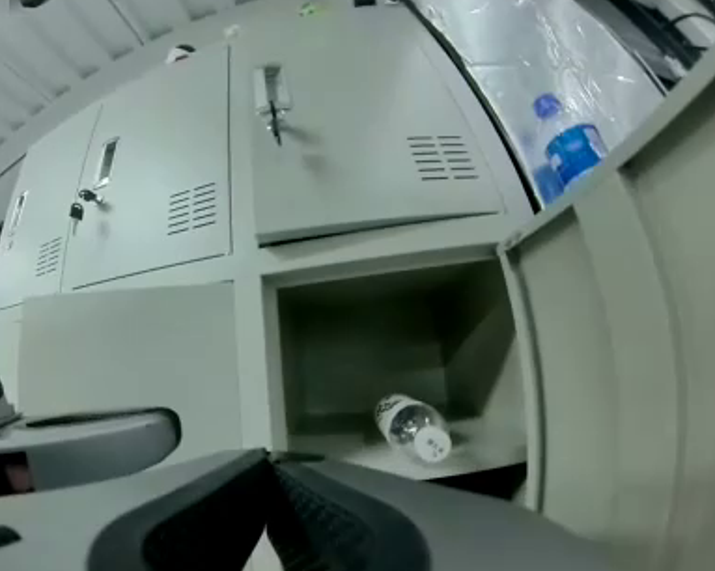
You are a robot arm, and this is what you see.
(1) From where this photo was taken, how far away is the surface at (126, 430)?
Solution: 9.1 centimeters
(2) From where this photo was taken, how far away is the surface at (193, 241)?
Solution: 28.0 centimeters
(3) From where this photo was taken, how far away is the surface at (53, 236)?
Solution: 28.4 centimeters
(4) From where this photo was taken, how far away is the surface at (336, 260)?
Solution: 27.6 centimeters
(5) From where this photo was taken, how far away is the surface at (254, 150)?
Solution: 28.2 centimeters
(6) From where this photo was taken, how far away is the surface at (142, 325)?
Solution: 22.0 centimeters
